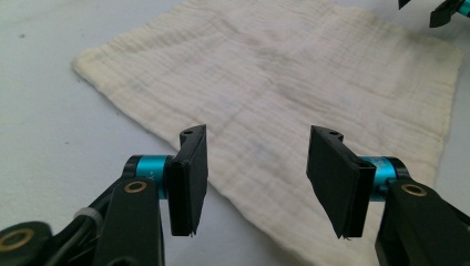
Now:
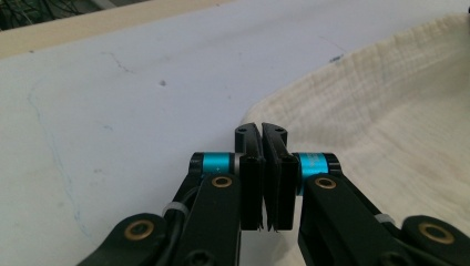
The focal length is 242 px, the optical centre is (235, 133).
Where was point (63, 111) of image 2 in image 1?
out of view
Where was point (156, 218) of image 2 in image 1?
on the gripper
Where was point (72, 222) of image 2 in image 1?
out of view
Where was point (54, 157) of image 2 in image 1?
out of view
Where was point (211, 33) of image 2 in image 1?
out of view
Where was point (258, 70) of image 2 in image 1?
[109, 10]
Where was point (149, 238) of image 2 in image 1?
on the gripper
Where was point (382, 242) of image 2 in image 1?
on the gripper
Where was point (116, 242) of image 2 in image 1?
on the gripper
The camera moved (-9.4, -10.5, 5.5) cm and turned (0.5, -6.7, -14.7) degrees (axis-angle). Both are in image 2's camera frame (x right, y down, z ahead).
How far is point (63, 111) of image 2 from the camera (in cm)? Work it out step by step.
Same point in image 1: out of view, so can't triangulate
Depth ≈ 17.8 cm
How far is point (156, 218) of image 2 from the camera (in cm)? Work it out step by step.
Same point in image 1: it moves with the camera, so can't triangulate
Depth ≈ 5.7 cm
